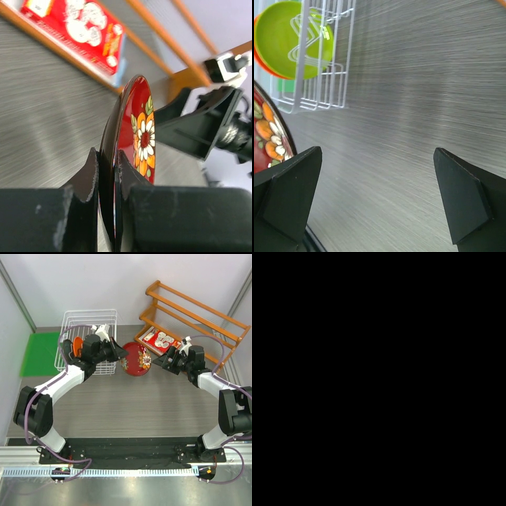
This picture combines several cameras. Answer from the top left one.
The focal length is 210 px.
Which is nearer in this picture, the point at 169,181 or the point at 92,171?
the point at 92,171

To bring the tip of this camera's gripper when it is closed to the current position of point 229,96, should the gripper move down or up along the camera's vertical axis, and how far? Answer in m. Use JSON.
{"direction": "up", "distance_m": 0.055}

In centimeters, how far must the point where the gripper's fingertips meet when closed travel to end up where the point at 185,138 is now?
15.0

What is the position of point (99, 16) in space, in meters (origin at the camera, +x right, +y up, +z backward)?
(-0.054, 0.224, -0.419)

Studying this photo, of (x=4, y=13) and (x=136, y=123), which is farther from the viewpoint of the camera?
(x=4, y=13)

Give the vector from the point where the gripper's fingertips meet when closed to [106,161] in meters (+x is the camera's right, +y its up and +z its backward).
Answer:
(0.001, -0.001, 0.035)

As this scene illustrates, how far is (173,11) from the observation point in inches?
17.14

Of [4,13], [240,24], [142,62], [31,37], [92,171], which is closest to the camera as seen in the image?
[92,171]

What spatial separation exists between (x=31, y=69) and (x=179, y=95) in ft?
0.833

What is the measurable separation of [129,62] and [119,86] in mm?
112

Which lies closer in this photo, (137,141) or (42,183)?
(137,141)

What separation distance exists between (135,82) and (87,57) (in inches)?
10.15

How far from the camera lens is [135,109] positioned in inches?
7.73

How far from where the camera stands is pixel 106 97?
44.2 centimetres

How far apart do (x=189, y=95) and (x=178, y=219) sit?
35.2 cm

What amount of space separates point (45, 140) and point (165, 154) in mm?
338

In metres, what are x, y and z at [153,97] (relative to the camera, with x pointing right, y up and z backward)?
(0.073, 0.076, -0.556)

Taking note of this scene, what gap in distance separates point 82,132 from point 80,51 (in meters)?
0.148

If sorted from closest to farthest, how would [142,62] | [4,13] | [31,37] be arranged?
[4,13], [31,37], [142,62]

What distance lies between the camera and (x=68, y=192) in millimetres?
35

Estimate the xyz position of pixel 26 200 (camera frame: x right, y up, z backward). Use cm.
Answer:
(-1.6, -1.2, -3.2)

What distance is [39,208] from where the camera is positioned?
31mm

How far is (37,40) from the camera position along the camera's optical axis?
0.349 m

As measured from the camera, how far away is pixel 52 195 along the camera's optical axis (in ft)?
0.108

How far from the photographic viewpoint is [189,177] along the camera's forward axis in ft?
2.055

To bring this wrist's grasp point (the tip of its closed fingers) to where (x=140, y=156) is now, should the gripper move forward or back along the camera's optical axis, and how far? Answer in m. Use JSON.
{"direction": "forward", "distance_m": 0.075}

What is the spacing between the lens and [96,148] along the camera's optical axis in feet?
1.303
